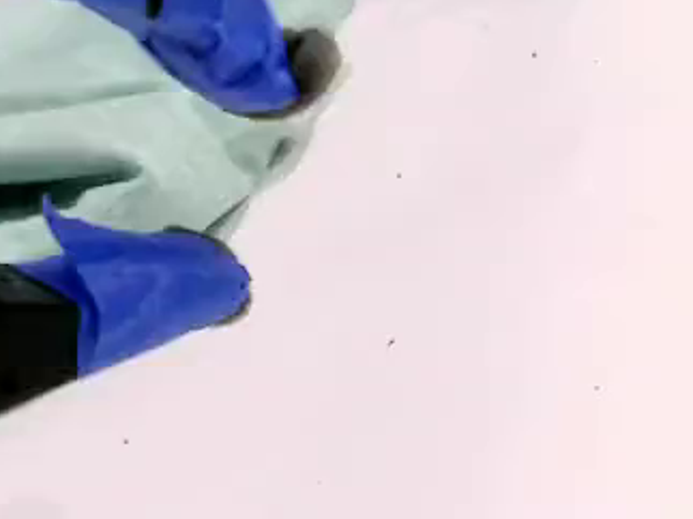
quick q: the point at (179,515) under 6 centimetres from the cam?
nope
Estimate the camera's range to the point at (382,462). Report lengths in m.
0.127 metres
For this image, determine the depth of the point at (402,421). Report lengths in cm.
13.4 centimetres
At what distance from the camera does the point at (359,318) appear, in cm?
15.6 centimetres
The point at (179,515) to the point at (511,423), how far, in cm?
5.3 centimetres
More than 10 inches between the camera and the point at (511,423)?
nope
